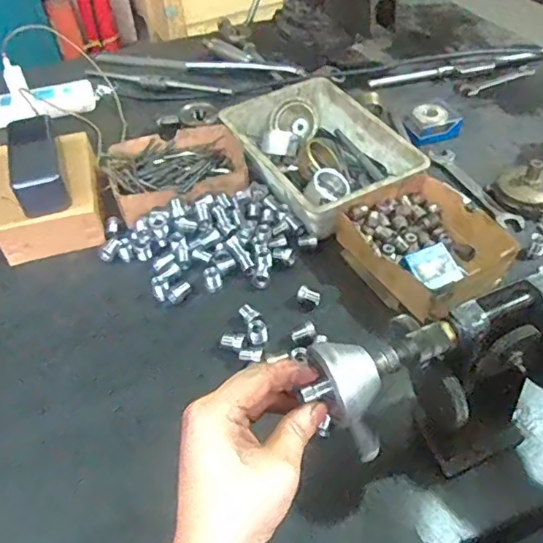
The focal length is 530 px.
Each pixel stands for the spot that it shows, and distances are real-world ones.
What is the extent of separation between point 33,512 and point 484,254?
517mm

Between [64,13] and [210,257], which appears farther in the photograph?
[64,13]

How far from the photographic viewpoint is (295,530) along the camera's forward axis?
0.422 m

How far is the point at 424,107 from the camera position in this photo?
2.589 ft

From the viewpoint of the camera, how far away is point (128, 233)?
2.160 ft

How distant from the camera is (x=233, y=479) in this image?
0.274 meters

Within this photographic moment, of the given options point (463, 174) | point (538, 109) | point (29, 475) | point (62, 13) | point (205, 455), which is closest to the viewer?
point (205, 455)

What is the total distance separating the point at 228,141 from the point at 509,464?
0.531 metres

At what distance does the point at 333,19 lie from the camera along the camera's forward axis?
966 mm

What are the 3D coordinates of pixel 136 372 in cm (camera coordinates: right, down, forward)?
(-13.5, 10.1, 53.2)

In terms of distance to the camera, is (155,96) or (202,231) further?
(155,96)

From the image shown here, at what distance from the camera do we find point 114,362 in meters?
0.542

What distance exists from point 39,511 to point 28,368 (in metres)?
0.160

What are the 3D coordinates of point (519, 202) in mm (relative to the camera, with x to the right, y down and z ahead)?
(311, -86, 665)

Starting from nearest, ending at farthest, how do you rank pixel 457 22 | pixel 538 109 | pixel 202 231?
pixel 202 231
pixel 538 109
pixel 457 22

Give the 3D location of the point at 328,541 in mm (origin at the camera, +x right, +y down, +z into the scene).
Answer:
(45, 213, 419)

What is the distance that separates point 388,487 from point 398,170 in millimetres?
395

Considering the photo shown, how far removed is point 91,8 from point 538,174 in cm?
205.8

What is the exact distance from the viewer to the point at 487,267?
0.601 m

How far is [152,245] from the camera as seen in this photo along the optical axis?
2.119 feet

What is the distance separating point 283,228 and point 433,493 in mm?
341

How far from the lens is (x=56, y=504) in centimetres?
43.8
